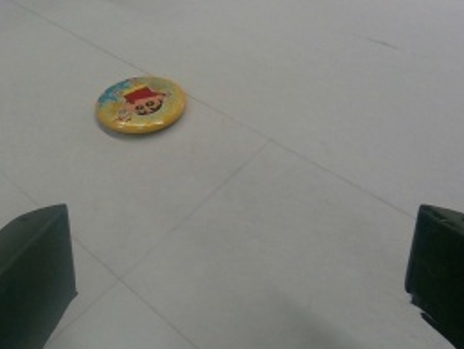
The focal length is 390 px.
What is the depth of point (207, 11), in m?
0.255
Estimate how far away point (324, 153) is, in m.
0.176
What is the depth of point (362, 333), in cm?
12.7
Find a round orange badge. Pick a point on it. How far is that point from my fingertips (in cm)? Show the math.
Where the fingertips would meet: pixel (235, 223), depth ≈ 11.2 cm
Round orange badge: pixel (142, 103), depth ≈ 18.8 cm
Ahead = object depth - fingertip depth = 18.8 - 11.2 = 7.6 cm
Right of the fingertips ≈ -3.8 cm
Down from the fingertips ≈ -5.3 cm
Straight-line distance = sqrt(ahead^2 + right^2 + down^2) = sqrt(7.6^2 + (-3.8)^2 + (-5.3)^2) = 10.0 cm
